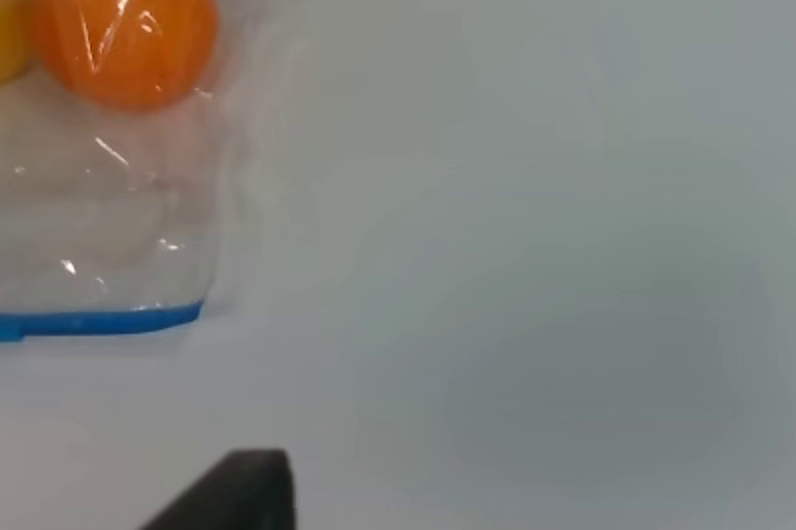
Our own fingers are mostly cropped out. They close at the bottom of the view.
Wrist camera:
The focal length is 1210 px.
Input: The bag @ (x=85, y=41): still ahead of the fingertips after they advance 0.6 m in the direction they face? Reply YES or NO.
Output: NO
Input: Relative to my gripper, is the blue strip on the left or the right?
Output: left
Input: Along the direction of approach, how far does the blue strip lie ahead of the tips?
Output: 0.298 m
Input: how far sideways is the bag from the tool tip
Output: left: 0.185 m
